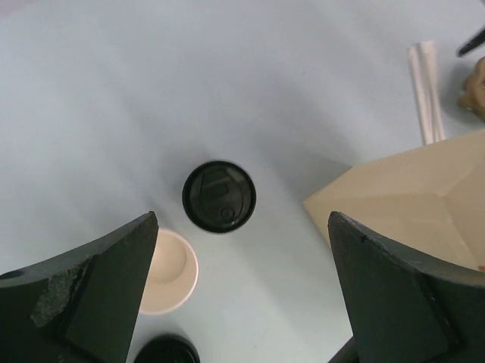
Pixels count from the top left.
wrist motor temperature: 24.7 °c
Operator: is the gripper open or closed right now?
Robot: open, with its fingers apart
Operator: What is the Euclidean distance from the gripper fingertips to the point at (220,196), in centimetres? Tell me briefly.
Robot: Around 19.8 centimetres, I'd say.
Operator: the point at (168,273) less than 40 centimetres from the end effector fingertips
Robot: Yes.
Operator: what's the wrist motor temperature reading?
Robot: 24.7 °c
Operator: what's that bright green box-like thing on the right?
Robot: the box-like thing on the right is tan, not green.
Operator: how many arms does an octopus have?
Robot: eight
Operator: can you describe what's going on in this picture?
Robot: a dark two-fingered gripper is looking down at a pale, plain surface. there's a round black item near the middle, a pale pinkish rounded one partly behind the left finger, and another dark round one at the bottom edge. on the right there's a tan box-like object, with a pair of thin white sticks and something brown near the top corner.
